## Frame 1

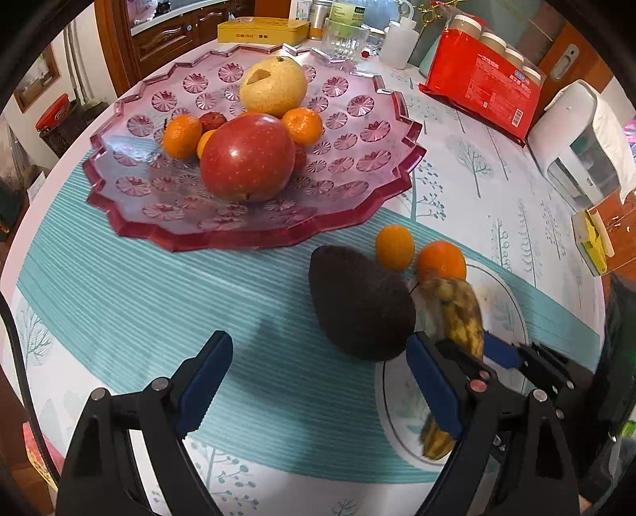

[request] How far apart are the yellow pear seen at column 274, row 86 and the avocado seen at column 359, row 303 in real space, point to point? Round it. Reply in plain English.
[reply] 0.20 metres or so.
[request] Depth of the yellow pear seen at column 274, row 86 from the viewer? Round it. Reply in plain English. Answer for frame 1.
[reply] Somewhere near 0.17 metres.
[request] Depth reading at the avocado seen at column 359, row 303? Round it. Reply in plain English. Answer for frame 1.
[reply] Somewhere near 0.12 metres.
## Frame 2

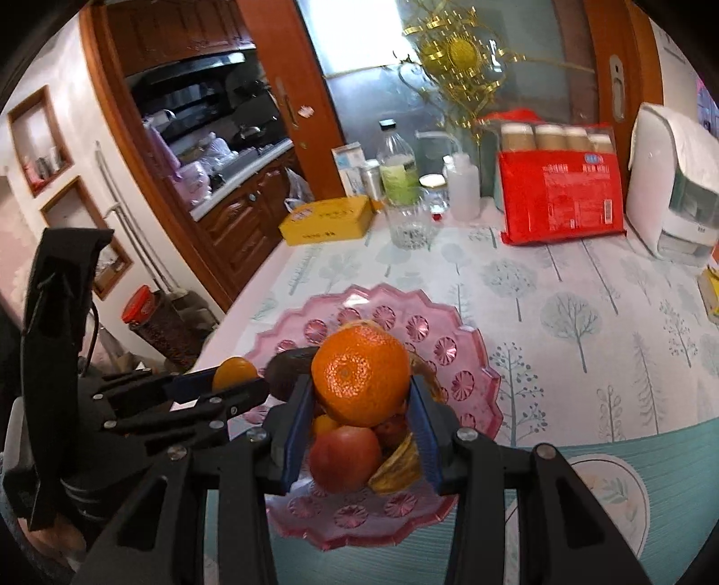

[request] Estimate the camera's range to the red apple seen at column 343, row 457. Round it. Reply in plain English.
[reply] It's roughly 0.19 metres from the lens.
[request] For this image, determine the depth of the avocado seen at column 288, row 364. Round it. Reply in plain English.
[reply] About 0.27 metres from the camera.
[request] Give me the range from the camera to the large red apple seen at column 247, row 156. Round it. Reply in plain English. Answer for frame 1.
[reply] The depth is 0.13 metres.
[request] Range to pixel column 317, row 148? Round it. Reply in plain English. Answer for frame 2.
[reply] It's roughly 0.58 metres from the lens.
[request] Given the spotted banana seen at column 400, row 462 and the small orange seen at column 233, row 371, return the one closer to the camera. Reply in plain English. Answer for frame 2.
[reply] The small orange is the nearer one.
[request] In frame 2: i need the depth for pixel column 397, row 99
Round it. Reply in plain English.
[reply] Around 0.47 metres.
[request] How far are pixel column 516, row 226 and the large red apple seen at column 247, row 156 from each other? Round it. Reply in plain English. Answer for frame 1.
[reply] I'd say 0.34 metres.
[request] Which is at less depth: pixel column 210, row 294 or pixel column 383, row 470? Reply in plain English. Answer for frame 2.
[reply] It looks like pixel column 383, row 470 is nearer.
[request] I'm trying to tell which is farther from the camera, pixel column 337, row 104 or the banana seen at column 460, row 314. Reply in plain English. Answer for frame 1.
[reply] Pixel column 337, row 104.
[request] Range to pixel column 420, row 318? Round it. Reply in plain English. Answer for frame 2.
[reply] Somewhere near 0.30 metres.
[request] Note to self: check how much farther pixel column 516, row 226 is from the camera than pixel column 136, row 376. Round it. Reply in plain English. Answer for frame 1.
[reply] About 0.12 metres.
